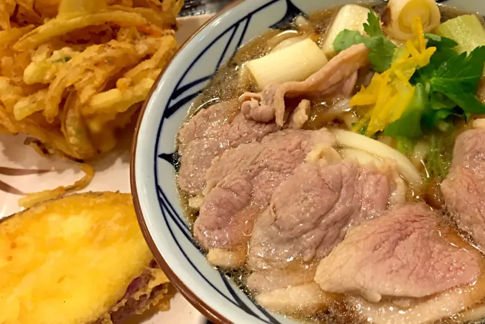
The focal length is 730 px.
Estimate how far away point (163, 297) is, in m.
0.32
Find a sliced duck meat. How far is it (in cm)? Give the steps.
Pixel: (398, 257)
Endpoints: (317, 266), (473, 249)
Size in pixels = sqrt((473 - 317)**2 + (266 - 249)**2) = 157 px
Actual size ~ 5.8 cm
Depth = focal length * actual size / size in pixels = 730 * 5.8 / 157 = 27.0 cm
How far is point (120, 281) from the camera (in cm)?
30.6
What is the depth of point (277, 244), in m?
0.28
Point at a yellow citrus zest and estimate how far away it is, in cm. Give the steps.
Pixel: (392, 85)
Endpoints: (358, 131), (424, 35)
Size in pixels = sqrt((424 - 358)**2 + (131 - 35)**2) = 116 px
Actual size ~ 4.8 cm
Depth = focal length * actual size / size in pixels = 730 * 4.8 / 116 = 30.2 cm
